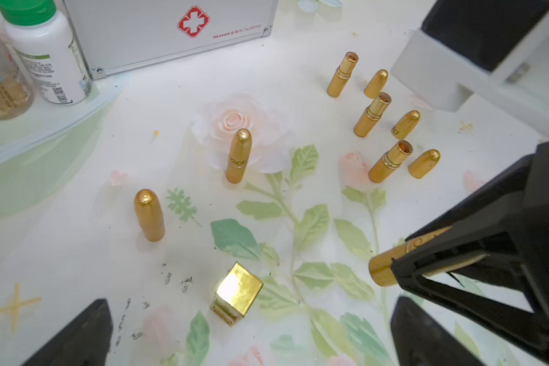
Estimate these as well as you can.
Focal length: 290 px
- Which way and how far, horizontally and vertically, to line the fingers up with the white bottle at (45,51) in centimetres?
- left: 18.9 cm and up: 4.3 cm
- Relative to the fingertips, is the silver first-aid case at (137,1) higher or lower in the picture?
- higher
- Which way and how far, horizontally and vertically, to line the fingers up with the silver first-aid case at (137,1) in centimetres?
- left: 12.2 cm and up: 8.0 cm
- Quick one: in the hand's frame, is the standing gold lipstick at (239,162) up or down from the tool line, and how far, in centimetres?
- down: 4.6 cm
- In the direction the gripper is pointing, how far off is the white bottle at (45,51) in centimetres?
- around 21.2 cm
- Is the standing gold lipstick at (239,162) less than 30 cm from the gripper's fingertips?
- yes
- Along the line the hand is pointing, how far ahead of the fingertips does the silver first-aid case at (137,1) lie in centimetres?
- around 27.2 cm
